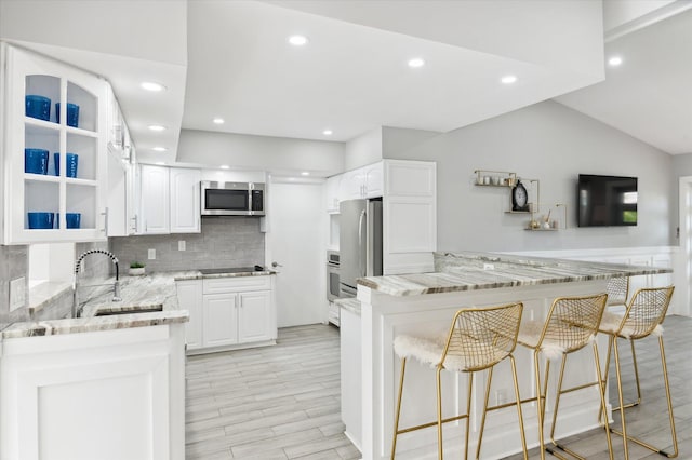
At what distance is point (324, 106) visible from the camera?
3680 millimetres

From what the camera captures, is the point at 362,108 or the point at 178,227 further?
the point at 178,227

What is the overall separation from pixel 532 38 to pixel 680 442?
9.07ft

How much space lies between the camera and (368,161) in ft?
15.0

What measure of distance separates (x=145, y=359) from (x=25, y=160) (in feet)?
3.13

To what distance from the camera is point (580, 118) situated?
222 inches

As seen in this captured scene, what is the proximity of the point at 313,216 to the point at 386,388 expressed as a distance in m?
3.76

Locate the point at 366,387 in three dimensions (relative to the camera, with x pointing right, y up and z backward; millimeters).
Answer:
(110, -867, -2240)

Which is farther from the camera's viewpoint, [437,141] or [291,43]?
[437,141]

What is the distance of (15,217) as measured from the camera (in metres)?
1.59

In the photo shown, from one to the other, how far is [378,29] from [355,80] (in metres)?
0.83

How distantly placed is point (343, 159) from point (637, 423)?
12.6ft

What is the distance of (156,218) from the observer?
456cm

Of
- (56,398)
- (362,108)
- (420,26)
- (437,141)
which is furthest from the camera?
(437,141)

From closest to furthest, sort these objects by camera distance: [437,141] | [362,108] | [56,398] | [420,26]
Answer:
[56,398] < [420,26] < [362,108] < [437,141]

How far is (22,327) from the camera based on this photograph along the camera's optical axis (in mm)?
1614

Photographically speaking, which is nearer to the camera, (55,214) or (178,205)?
(55,214)

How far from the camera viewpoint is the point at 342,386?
8.92 feet

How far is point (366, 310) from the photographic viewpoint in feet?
7.32

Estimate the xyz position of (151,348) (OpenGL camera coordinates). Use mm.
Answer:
(-859, -524, -1798)

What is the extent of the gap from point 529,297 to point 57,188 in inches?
104

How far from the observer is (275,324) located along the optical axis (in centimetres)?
474

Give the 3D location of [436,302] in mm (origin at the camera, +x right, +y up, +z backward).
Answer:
(519, -420, -2338)
